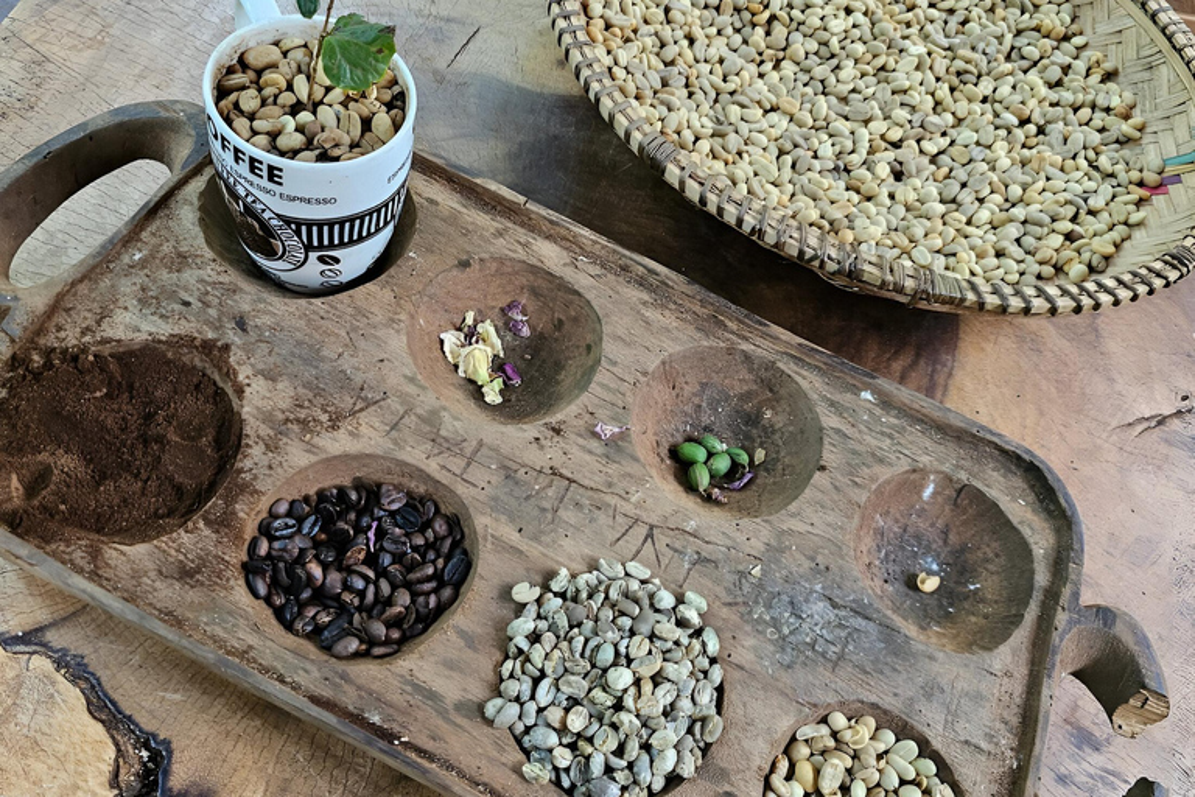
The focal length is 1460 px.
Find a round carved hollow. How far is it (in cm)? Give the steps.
Pixel: (360, 477)
Endpoints: (245, 598), (447, 486)
Apparent size = √((447 − 245)² + (598 − 486)²) = 231 px
Physical size ≈ 8.7 cm
Depth = focal length × physical size ÷ apparent size = 1460 × 8.7 ÷ 231 = 55.0 cm
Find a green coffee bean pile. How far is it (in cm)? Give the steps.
Pixel: (716, 466)
Endpoints: (674, 452), (753, 477)
Apparent size = √((753 − 674)² + (477 − 452)²) = 83 px
Physical size ≈ 3.4 cm
Depth = focal length × physical size ÷ apparent size = 1460 × 3.4 ÷ 83 = 59.8 cm
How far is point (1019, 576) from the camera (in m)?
0.570
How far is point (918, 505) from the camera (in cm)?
59.5
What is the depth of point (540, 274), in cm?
60.1
